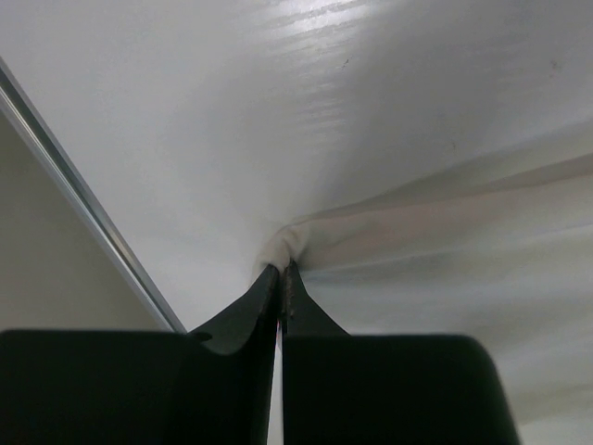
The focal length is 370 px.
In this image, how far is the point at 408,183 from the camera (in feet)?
0.379

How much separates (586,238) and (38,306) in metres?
0.280

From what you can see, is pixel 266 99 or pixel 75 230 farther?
pixel 75 230

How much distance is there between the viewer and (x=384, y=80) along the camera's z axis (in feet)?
0.328

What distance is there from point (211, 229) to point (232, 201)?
0.020 m

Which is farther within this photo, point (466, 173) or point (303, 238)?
point (303, 238)

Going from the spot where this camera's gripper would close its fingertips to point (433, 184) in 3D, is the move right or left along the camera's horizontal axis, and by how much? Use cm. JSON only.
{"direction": "right", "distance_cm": 4.9}

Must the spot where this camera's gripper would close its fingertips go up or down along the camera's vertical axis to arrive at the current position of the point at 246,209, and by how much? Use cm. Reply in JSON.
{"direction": "up", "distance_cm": 2.3}

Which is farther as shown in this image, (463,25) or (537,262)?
(537,262)

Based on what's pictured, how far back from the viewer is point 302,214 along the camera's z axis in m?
0.135

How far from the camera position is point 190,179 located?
0.465 feet

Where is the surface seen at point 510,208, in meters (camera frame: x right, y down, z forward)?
(0.064, -0.005, 0.108)

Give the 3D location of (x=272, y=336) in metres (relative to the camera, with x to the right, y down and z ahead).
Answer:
(-0.005, 0.023, 0.075)

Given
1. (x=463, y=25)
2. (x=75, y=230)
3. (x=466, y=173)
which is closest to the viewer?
(x=463, y=25)

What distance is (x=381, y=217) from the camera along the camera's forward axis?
0.124m

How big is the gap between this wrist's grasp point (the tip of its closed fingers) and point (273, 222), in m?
0.019

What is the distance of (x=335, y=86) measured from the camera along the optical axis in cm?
10.5

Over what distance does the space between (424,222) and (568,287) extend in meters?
0.052

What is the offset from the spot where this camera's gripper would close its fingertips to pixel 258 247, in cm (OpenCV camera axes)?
(-1.0, -0.8, 0.2)

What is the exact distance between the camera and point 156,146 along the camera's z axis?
0.451ft

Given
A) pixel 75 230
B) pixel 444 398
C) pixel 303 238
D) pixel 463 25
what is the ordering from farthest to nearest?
pixel 75 230 > pixel 303 238 > pixel 463 25 > pixel 444 398

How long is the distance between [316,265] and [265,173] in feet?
0.132

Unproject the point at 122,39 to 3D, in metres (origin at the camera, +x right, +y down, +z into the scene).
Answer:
(-0.056, -0.060, 0.116)

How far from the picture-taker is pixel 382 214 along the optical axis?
0.124 metres

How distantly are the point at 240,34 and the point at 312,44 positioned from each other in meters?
0.022

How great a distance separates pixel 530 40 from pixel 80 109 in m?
0.148

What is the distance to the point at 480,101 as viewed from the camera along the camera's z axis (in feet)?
0.314
